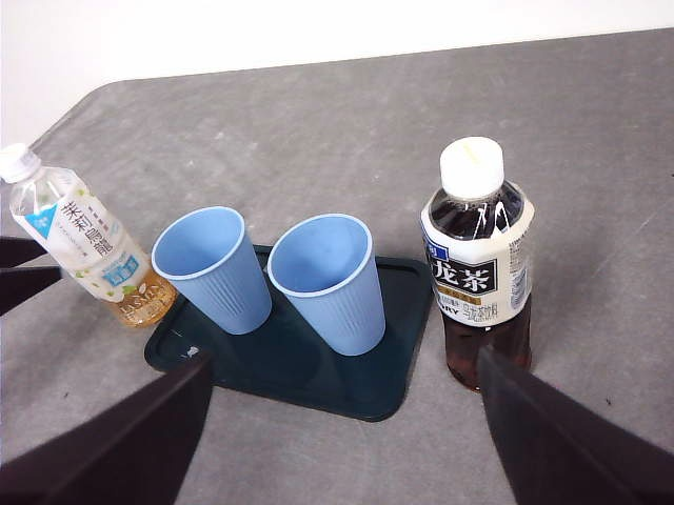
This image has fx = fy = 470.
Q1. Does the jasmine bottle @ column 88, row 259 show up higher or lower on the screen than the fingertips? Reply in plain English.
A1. In the photo, the jasmine bottle @ column 88, row 259 appears higher than the fingertips.

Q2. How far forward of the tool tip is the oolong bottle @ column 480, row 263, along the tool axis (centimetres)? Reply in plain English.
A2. The approach-axis offset between the TCP and the oolong bottle @ column 480, row 263 is 12.7 centimetres.

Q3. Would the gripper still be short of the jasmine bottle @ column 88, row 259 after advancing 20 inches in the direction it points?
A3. No

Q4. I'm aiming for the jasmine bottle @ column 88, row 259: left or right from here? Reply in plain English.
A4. With respect to the fingers, the jasmine bottle @ column 88, row 259 is located on the left.

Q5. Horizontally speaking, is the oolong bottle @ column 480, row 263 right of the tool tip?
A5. Yes

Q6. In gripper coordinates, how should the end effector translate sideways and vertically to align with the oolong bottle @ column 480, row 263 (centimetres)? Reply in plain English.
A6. Aligning the claw with the oolong bottle @ column 480, row 263 in gripper coordinates takes 7.1 centimetres right and 2.5 centimetres down.

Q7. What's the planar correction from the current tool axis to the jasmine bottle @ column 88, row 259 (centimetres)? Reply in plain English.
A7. To line the gripper up with the jasmine bottle @ column 88, row 259 in its own frame, it should move 22.8 centimetres left and 8.8 centimetres down.

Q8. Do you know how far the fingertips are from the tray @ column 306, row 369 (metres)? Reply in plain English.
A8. The tray @ column 306, row 369 is located 0.299 metres from the end effector's fingertips.

